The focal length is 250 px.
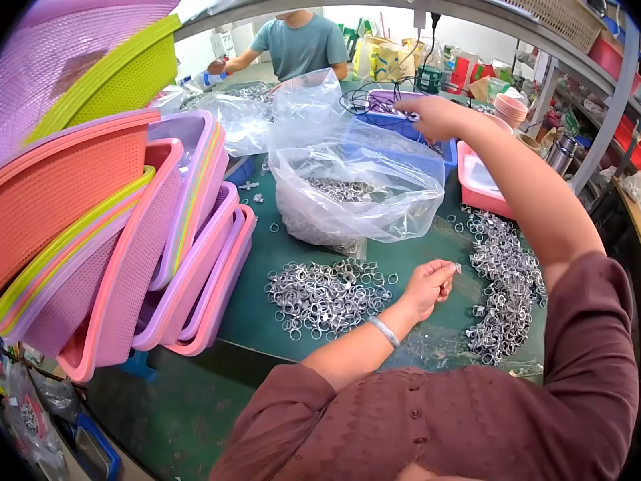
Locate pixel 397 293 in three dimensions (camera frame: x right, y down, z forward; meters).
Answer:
(0.140, 0.097, 0.427)

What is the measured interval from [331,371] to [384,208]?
0.817 feet

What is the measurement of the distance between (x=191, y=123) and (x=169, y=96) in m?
0.780

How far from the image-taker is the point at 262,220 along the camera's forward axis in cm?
56.2

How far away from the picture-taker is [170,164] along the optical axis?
0.220 meters

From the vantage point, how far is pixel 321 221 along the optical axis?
0.352 metres

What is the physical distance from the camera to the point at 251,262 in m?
0.494

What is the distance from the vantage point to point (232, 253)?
1.312 ft

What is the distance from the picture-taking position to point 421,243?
19.36 inches

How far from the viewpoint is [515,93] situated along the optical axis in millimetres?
1187

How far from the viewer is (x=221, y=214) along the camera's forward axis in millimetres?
338

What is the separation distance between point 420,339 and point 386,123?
593mm

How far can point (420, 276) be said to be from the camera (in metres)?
0.355

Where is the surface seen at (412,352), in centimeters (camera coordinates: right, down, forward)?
(15.6, 19.0, 36.5)

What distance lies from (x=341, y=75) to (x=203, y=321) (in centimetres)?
116.5

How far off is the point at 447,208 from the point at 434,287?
0.889 ft

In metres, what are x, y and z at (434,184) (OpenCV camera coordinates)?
(0.187, -0.093, 0.368)
